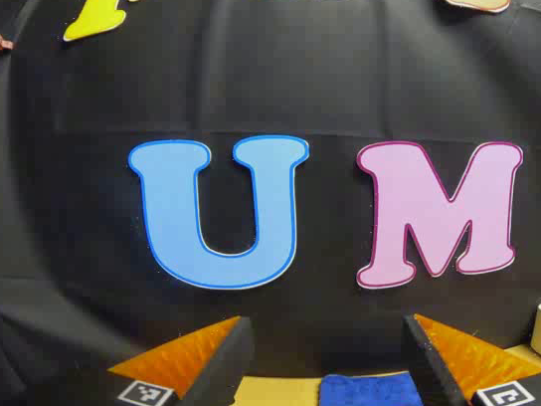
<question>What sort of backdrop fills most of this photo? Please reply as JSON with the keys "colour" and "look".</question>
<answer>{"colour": "black", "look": "smooth, slightly creased sheet"}</answer>
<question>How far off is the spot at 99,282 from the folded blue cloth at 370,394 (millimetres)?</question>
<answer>approximately 654 mm</answer>
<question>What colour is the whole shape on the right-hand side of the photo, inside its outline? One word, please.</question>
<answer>Pink</answer>
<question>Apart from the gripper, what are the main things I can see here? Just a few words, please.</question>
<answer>Letter cut-outs, including U and M, and blue fabric</answer>
